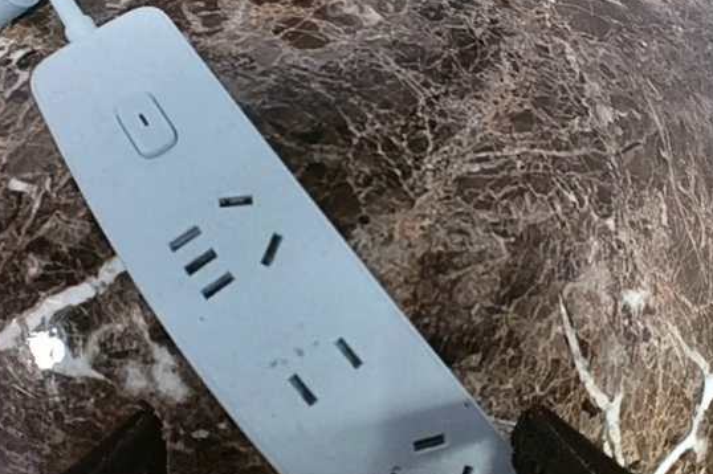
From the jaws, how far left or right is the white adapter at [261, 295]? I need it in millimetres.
left: 18mm

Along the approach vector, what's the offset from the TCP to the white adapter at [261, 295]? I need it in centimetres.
1.5cm

